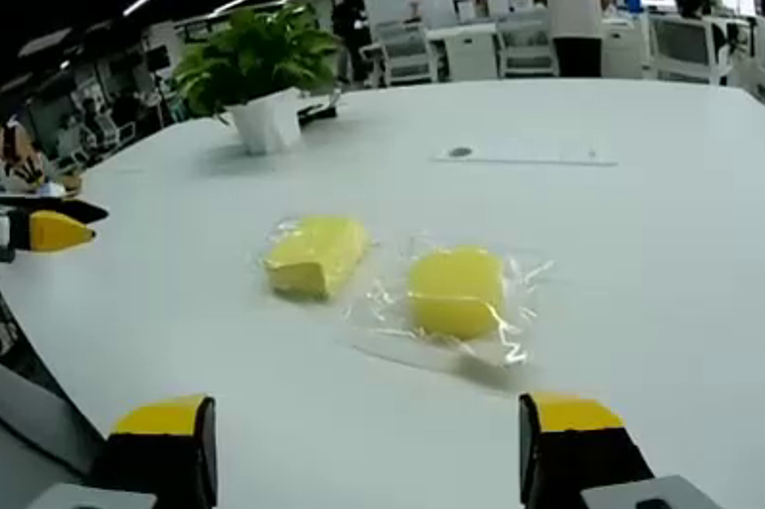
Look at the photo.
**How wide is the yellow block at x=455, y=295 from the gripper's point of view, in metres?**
around 0.071 metres

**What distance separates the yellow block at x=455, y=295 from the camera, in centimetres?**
around 29.3 centimetres

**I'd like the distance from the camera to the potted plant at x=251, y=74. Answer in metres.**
around 0.777 metres

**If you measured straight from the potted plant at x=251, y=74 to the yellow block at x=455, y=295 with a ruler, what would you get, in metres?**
around 0.676 metres

